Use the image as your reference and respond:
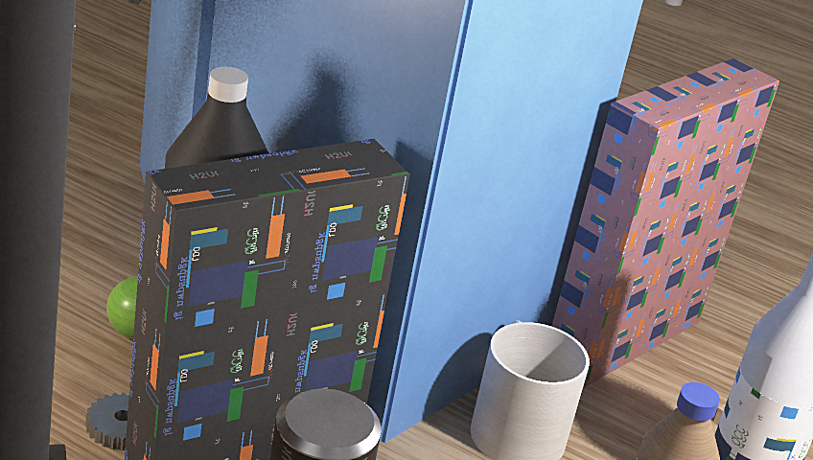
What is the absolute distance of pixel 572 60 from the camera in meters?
1.20

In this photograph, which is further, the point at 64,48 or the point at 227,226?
the point at 227,226

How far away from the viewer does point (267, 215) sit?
104.1 centimetres

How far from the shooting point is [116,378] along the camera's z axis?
1283mm

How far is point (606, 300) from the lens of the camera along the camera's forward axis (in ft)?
4.36

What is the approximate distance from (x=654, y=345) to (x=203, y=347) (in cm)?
55.1

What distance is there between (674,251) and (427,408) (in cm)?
28.8

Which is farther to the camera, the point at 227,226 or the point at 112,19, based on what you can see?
the point at 112,19

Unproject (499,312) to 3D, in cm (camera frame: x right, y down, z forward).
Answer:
(8.6, 7.6, 131.8)

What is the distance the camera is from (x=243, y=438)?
3.793 feet

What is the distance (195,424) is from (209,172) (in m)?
0.21

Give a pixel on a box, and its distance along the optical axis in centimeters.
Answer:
[257,293], 107.8 centimeters

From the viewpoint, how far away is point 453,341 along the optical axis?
1276 mm

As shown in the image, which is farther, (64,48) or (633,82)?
(633,82)

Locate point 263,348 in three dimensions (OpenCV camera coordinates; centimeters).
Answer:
(-11.1, 9.2, 111.2)

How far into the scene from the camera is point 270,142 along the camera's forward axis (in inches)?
48.75

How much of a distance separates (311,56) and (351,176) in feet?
0.48

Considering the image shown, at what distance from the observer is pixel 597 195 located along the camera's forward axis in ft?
4.27
